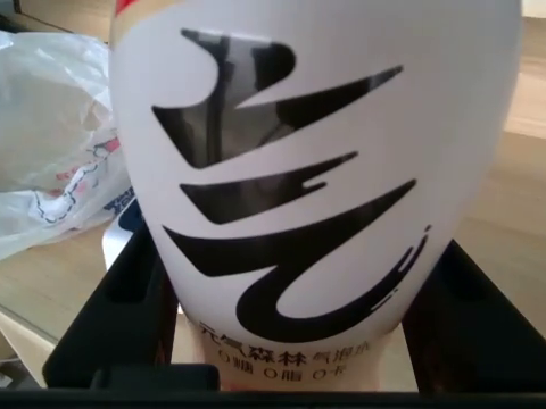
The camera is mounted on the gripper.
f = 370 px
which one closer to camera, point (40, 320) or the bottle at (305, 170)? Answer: bottle at (305, 170)
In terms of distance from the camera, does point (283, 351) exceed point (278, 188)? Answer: Yes.
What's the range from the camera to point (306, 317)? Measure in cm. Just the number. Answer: 7.5
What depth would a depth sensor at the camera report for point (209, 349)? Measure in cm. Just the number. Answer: 9.1
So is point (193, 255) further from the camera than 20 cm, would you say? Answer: No.
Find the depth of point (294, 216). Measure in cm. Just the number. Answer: 6.2
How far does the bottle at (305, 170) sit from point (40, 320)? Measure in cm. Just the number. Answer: 29.0
